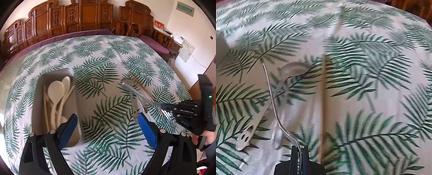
Which of the metal fork at (x=273, y=101) and pixel (x=305, y=44) is the camera farther from?
Pixel (x=305, y=44)
Report the depth value at the flat metal utensil at (x=253, y=125). Answer in cm.
Around 16.4 cm
Now find how far the metal spoon at (x=294, y=68) is from pixel (x=226, y=60). Answer in cm.
Around 14.9 cm
Based on this photo, what's the distance between the metal fork at (x=273, y=101) and the flat metal utensil at (x=253, y=125), in cm?
Around 4.3 cm
pixel (x=404, y=99) vs pixel (x=271, y=141), which is further away
Pixel (x=404, y=99)
Distance from camera to pixel (x=319, y=57) minus distance to pixel (x=400, y=141): what is it, in cm?
Around 9.0 cm
